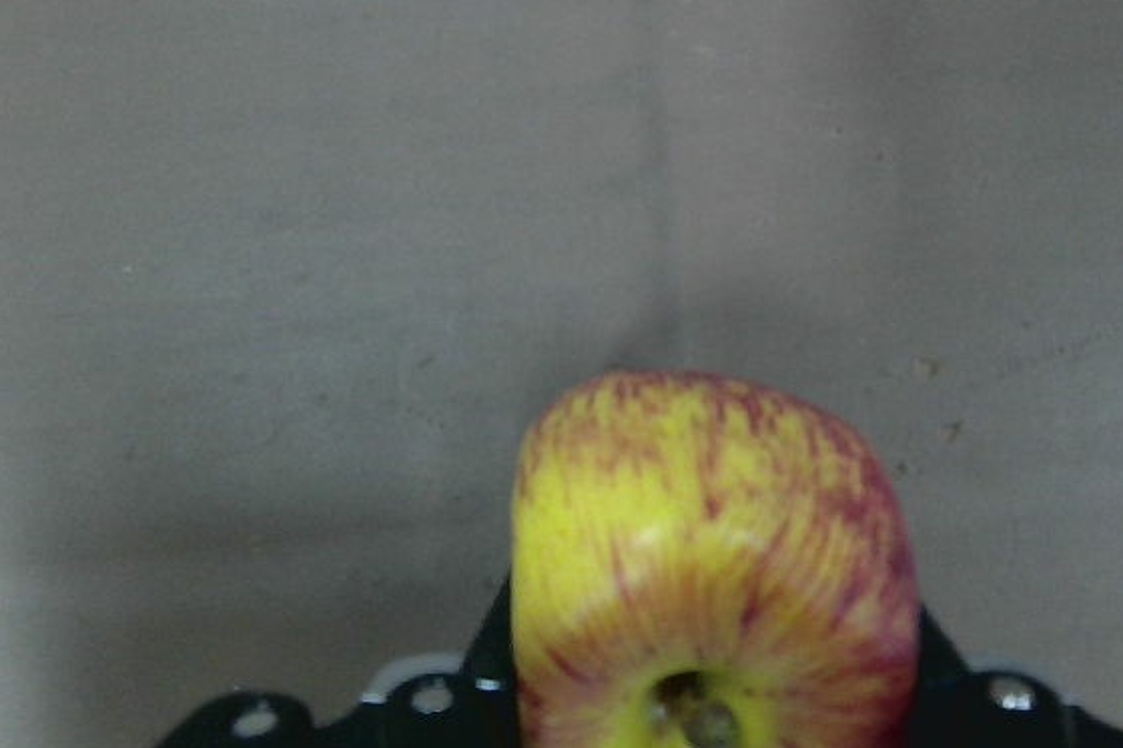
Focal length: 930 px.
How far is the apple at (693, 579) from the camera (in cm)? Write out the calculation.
Actual size ≈ 5.5 cm
Endpoints: (512, 579), (915, 579)
Size in the image = 915 − 512 = 403 px
Distance = focal length × actual size / size in the image = 930 × 5.5 / 403 = 12.7 cm
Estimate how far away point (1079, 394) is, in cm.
16.9
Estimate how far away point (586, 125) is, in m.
0.16
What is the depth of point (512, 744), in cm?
11.5
